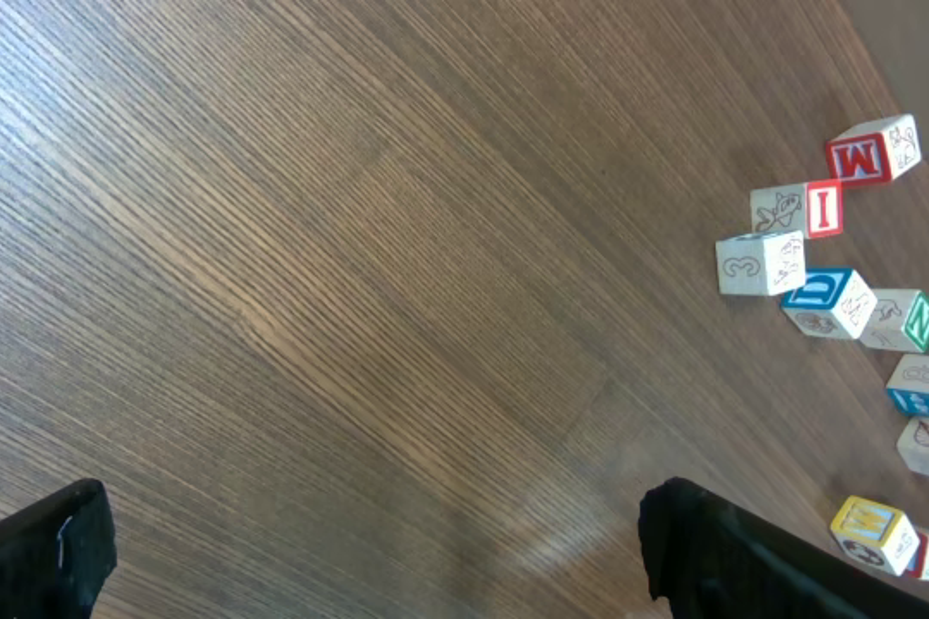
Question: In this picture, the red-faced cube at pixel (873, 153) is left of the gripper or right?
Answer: right

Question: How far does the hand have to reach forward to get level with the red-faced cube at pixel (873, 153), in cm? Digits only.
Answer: 26.1

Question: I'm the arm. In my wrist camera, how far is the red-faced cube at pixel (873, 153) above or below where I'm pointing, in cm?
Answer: up by 1.3

